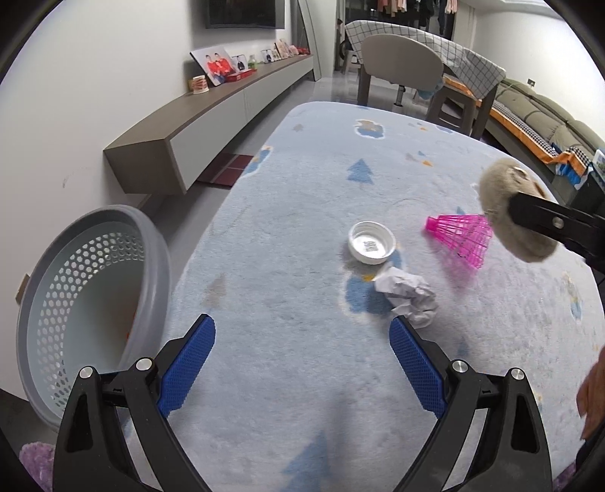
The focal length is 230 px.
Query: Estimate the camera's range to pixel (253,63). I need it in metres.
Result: around 1.025 metres
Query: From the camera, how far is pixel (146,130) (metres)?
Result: around 0.545 metres
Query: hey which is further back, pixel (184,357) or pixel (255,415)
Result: pixel (255,415)
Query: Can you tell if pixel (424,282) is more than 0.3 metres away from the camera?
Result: no
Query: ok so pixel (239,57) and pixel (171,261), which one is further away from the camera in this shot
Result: pixel (239,57)
